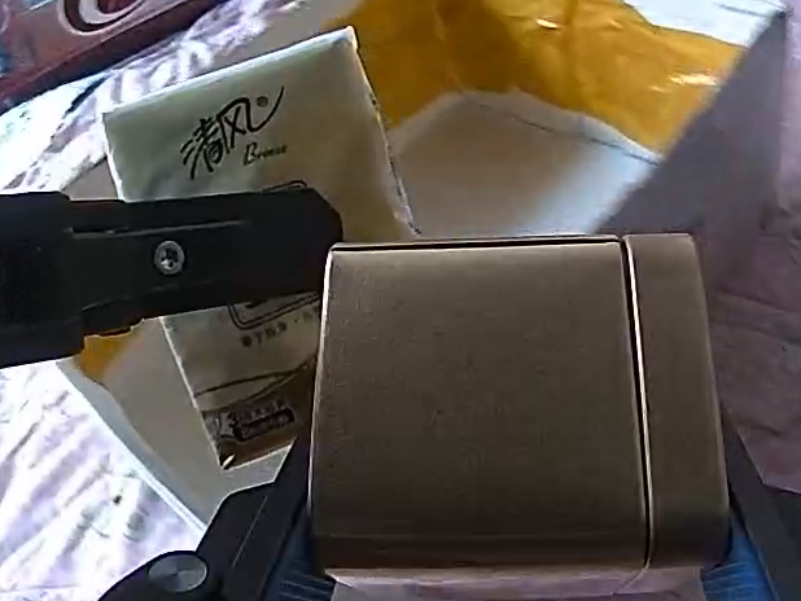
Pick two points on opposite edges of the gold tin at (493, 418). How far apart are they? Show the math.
Actual size ≈ 5.1 cm
Opposite edges: (313, 426), (720, 410)
Apparent size = √((720 − 313)² + (426 − 410)²) = 407 px
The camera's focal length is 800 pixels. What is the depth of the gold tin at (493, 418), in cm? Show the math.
Depth = focal length × actual size ÷ apparent size = 800 × 5.1 ÷ 407 = 10.0 cm
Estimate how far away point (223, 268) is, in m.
0.12
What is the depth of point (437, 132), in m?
0.49
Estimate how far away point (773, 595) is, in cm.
7.3
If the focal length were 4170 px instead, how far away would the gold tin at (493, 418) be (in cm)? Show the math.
Depth = focal length × actual size ÷ apparent size = 4170 × 5.1 ÷ 407 = 52.3 cm
